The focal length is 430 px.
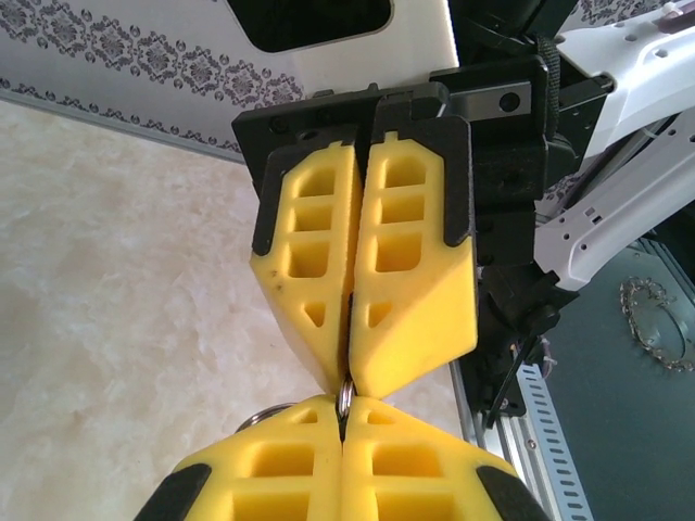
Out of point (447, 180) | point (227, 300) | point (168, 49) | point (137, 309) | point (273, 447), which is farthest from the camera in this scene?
point (168, 49)

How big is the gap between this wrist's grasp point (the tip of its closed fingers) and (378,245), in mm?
40

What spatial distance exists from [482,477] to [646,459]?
23.30 inches

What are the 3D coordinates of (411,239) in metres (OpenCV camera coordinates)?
(0.016, -0.006, 0.097)

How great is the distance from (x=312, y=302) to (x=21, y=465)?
13.35 inches

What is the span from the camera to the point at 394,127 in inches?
4.51

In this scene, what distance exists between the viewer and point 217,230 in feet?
1.698

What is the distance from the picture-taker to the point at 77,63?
596mm

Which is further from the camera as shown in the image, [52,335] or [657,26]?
[52,335]

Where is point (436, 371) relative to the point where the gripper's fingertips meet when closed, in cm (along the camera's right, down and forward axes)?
(10.8, 8.8, 39.0)

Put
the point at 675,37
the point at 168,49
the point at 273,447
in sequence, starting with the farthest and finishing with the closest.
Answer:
the point at 168,49
the point at 675,37
the point at 273,447

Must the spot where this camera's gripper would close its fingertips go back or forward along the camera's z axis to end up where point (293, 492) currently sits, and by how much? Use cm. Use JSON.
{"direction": "back", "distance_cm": 3.5}

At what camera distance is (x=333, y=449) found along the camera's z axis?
69 millimetres

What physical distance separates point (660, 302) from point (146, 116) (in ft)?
2.977

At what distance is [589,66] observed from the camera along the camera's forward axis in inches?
9.20

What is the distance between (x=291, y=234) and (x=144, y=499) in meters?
0.311

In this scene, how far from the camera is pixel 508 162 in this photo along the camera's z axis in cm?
13.7

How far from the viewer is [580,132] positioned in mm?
232

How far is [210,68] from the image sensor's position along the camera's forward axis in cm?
60.2

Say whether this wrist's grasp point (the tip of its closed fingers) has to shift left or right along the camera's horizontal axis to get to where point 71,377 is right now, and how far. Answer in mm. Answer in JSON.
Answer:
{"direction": "left", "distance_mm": 228}

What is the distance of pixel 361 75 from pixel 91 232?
1.387 feet

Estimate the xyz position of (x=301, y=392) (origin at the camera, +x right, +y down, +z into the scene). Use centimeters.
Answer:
(-3.8, 12.5, 41.6)

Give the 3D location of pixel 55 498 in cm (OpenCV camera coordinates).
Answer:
(-20.3, 16.7, 30.1)

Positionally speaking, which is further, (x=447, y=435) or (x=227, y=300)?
(x=227, y=300)

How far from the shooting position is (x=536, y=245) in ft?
1.405

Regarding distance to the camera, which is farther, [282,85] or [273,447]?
[282,85]

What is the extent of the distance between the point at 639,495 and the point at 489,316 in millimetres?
255
